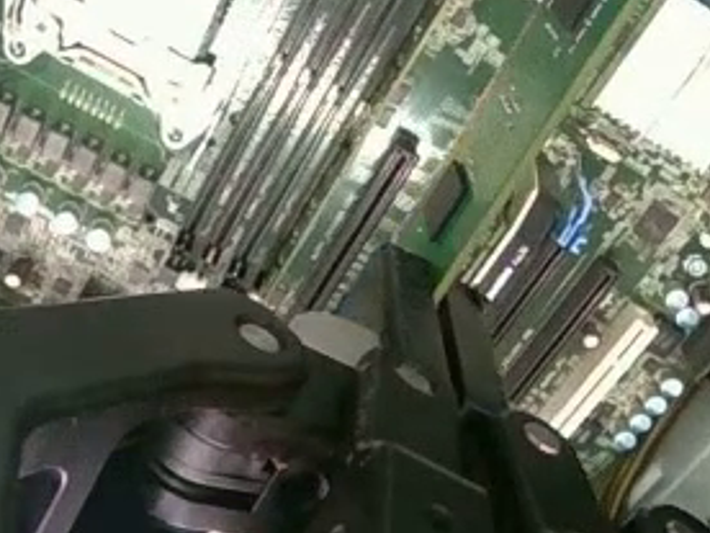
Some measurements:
Comparing pixel column 423, row 441 and pixel column 356, row 346, the smaller distance from the camera belongs to pixel column 423, row 441.
The z-distance from the camera to pixel column 448, row 428 is 5 in.
Between pixel column 466, row 52 and pixel column 271, row 529, the greater distance from the camera belongs to pixel column 466, row 52.
The depth of pixel column 160, row 212 is 14 in.
